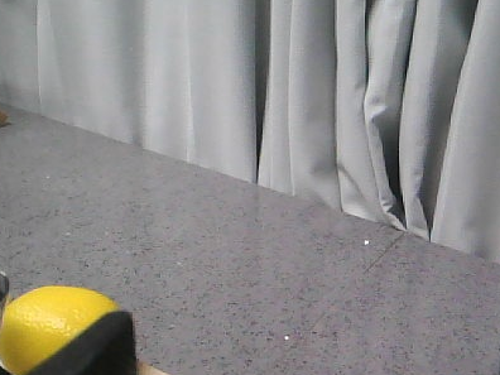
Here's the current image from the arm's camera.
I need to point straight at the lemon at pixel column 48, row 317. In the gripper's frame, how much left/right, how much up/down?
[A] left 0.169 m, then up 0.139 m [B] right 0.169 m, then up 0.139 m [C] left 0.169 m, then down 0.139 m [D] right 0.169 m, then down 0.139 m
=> C
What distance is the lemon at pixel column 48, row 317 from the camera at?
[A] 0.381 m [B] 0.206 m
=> A
